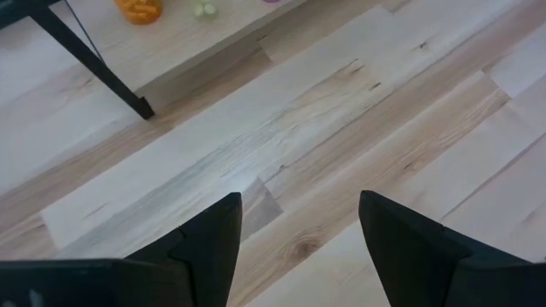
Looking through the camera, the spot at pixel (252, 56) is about 31.1 cm away.
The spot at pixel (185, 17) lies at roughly 27.0 cm from the camera.
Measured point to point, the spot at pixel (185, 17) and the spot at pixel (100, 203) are 19.3 cm apart.
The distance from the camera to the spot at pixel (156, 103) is 29.5 cm.
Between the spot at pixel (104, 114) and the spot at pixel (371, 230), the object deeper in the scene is the spot at pixel (104, 114).
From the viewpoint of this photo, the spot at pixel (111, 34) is 26.5 cm away.
